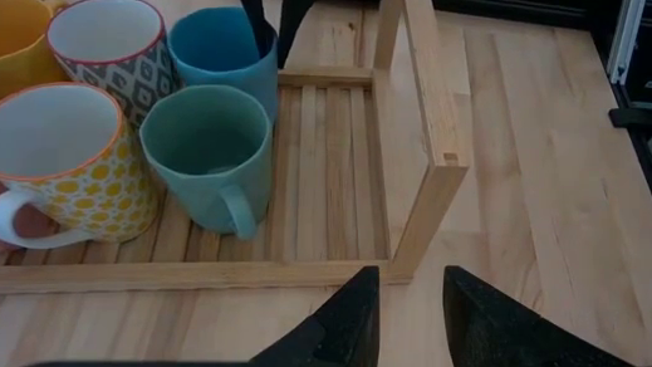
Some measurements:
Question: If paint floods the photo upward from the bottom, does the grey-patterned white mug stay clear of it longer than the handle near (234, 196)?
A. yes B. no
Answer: A

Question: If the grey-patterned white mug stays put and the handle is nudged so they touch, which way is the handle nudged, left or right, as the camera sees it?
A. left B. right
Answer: A

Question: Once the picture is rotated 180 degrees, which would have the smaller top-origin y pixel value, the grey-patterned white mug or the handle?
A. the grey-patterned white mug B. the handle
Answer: B

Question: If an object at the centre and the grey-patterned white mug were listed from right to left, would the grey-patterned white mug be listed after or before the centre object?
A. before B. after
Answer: B

